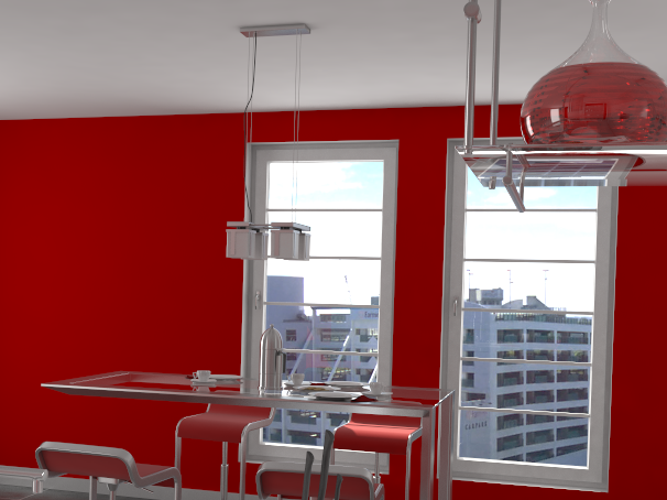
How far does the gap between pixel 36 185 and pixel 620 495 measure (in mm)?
4331

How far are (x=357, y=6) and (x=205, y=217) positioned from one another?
8.90ft

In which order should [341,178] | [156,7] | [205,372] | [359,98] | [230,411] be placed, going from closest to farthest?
[156,7] → [205,372] → [230,411] → [359,98] → [341,178]

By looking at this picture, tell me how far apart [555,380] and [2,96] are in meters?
3.84

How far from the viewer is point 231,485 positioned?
20.8 ft

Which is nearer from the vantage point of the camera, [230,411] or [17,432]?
[230,411]

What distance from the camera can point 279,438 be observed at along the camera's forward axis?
21.1ft

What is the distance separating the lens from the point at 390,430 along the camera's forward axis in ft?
16.3

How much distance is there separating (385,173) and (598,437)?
6.83 ft

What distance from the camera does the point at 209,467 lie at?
6.39 m

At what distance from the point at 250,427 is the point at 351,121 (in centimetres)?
221

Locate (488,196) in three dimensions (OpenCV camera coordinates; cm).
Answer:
(96, -33, 620)

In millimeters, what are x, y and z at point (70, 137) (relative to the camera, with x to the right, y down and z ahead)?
(-1827, -787, 6735)

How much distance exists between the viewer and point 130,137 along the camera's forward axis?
663 centimetres

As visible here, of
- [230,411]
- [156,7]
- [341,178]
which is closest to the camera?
[156,7]

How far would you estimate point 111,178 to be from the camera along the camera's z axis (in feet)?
21.8

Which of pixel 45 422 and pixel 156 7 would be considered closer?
pixel 156 7

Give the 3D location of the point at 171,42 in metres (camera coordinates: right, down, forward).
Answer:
(-0.77, -0.99, 4.66)

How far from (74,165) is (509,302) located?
3.08 m

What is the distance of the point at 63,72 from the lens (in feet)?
17.4

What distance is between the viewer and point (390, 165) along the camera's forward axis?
633 centimetres

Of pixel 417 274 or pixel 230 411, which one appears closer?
pixel 230 411

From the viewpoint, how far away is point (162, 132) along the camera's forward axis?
658 cm
